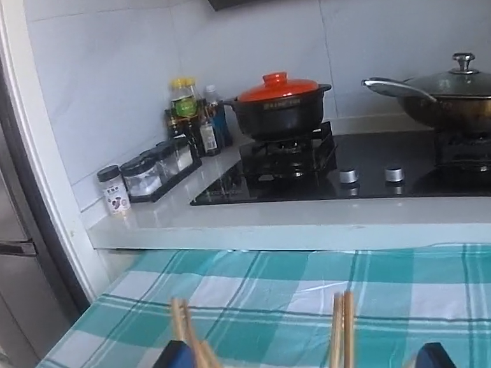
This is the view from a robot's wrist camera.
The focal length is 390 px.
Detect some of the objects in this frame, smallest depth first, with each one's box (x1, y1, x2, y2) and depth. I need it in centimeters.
spice jar: [97, 165, 131, 214]; 80.4 cm
orange and black pot: [225, 72, 331, 141]; 81.3 cm
spice jar: [121, 152, 164, 202]; 86.6 cm
spice jar: [150, 141, 179, 181]; 94.4 cm
spice jar: [170, 136, 194, 173]; 102.2 cm

